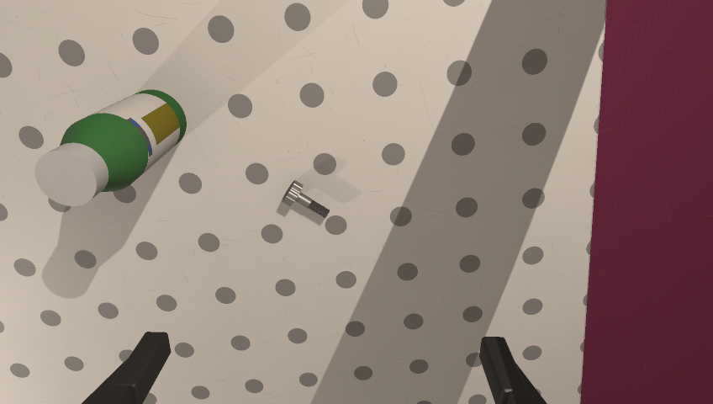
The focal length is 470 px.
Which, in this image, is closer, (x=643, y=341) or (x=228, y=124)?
(x=228, y=124)

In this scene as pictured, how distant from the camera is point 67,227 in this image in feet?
1.246

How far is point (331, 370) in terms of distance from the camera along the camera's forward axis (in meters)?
0.444

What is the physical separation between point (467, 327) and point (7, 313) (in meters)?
0.409

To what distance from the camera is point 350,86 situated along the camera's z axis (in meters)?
0.336

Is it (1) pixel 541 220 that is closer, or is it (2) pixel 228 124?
(2) pixel 228 124

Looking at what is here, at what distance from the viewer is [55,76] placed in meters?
0.331

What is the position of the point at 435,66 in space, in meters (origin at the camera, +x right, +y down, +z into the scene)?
(0.055, -0.096, 0.331)

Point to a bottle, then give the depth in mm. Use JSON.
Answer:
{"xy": [111, 147], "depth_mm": 253}

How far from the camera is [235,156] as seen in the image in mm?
357

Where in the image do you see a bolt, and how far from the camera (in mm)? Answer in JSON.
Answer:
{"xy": [303, 199], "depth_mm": 357}

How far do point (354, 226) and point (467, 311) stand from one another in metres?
0.132

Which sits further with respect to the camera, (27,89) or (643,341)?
(643,341)

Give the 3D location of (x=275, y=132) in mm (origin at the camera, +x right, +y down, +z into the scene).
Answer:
(-60, -52, 349)

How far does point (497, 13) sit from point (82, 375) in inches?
18.72

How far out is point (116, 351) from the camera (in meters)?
0.432

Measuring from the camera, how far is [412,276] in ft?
1.319

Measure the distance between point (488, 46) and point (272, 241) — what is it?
22.2 cm

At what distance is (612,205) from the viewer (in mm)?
1279
